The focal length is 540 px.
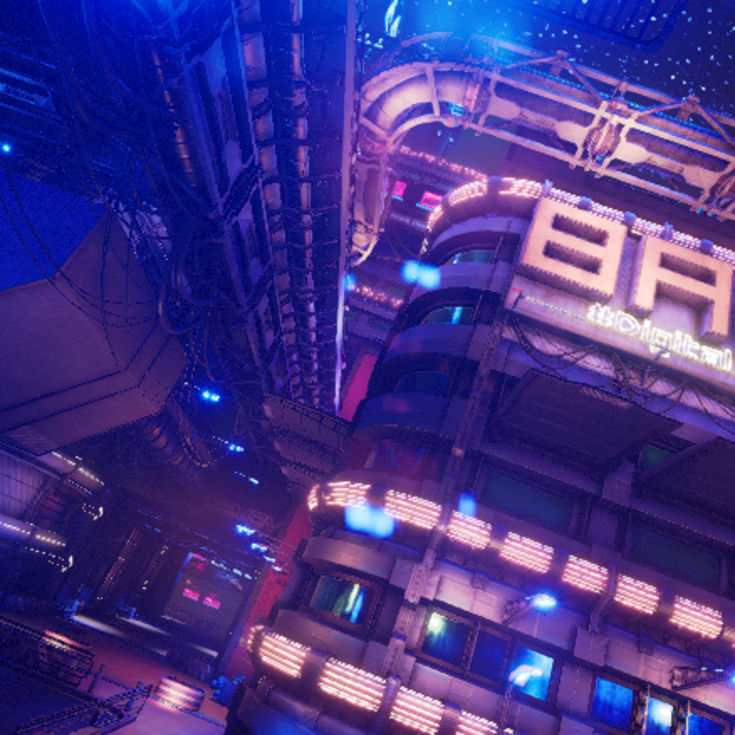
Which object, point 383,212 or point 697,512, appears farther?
point 383,212

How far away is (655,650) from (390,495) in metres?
8.70

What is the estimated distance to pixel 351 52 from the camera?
49.7 feet

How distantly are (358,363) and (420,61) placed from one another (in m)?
27.2

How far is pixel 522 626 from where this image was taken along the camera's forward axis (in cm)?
1472

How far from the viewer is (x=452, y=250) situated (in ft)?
74.9

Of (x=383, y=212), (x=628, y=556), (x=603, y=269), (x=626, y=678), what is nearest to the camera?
(x=626, y=678)

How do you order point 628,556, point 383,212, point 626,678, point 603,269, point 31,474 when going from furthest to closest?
1. point 31,474
2. point 383,212
3. point 603,269
4. point 628,556
5. point 626,678

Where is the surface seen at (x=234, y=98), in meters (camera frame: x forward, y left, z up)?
(15.33, 3.64, 7.46)

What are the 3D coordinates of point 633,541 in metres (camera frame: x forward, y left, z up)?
(16.65, -8.60, -5.59)

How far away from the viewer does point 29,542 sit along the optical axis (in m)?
34.7

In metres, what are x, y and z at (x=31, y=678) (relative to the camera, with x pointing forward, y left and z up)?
(21.85, 13.23, -12.34)

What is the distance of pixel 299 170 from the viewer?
18057 mm

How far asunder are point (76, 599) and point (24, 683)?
72.9ft

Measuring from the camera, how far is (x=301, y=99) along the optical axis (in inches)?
624

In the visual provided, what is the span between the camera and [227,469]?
40720 millimetres

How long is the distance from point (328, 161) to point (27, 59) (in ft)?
56.9

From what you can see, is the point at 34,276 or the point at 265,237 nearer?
the point at 34,276

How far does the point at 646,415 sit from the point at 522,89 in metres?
13.5

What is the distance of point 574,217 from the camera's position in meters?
19.3

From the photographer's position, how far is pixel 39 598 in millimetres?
37612

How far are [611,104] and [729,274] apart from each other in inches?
290

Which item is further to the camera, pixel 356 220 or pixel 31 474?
pixel 31 474
